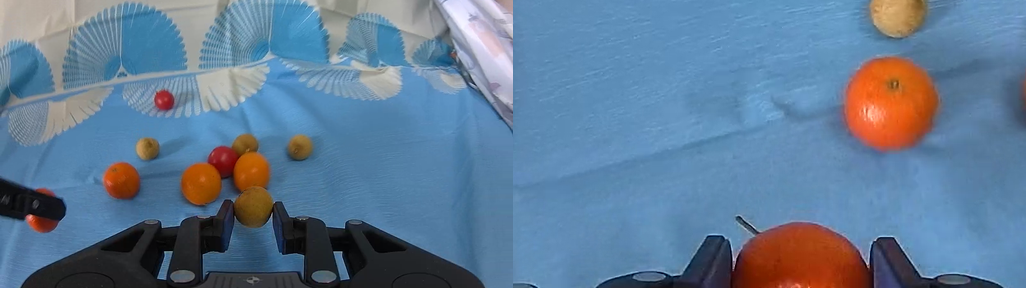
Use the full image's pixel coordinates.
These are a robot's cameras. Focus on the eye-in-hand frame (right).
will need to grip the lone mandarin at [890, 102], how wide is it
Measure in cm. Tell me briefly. Approximately 3.6 cm.
